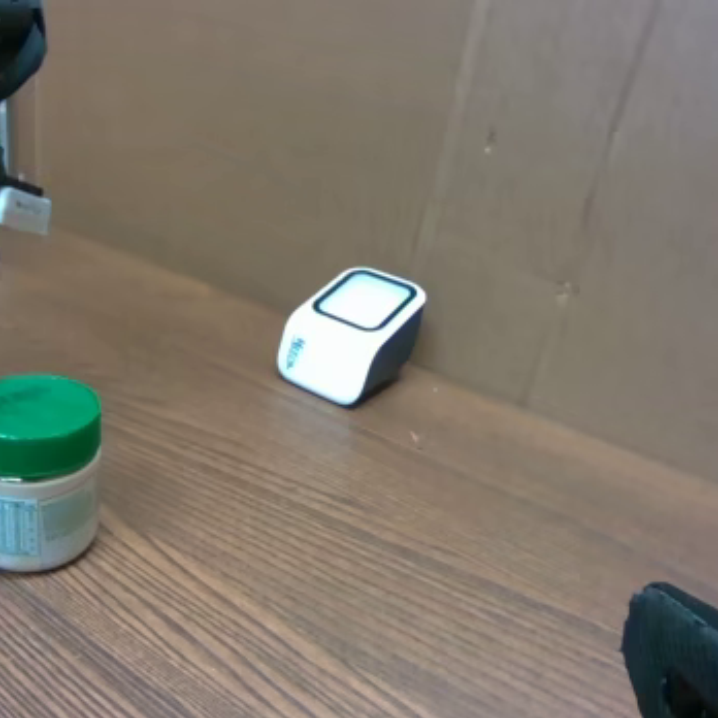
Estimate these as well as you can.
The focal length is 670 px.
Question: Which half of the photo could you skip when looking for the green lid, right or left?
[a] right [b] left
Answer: a

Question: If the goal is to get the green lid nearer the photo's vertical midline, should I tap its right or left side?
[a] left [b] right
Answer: a

